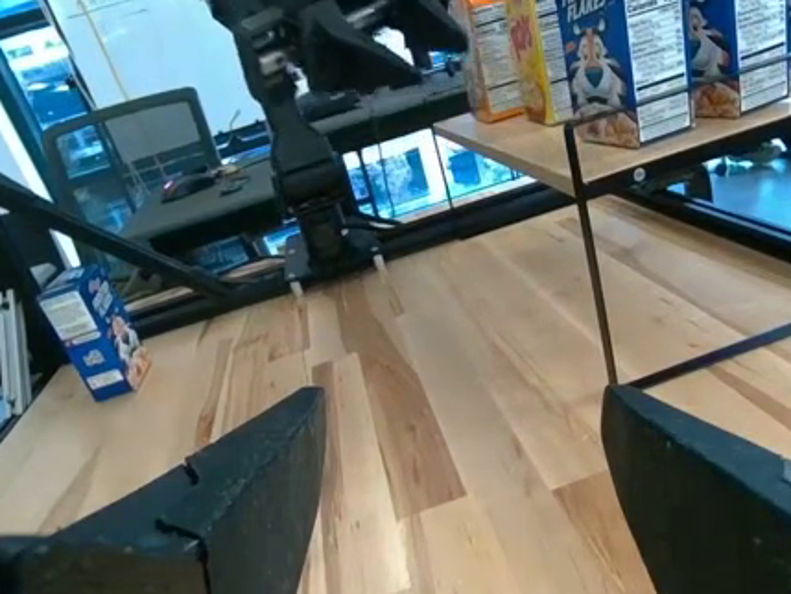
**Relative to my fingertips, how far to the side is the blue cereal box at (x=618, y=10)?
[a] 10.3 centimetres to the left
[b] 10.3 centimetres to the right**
[b]

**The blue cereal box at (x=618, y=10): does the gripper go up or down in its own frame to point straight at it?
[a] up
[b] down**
[a]

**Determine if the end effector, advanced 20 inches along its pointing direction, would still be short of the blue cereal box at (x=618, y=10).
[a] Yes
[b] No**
[b]

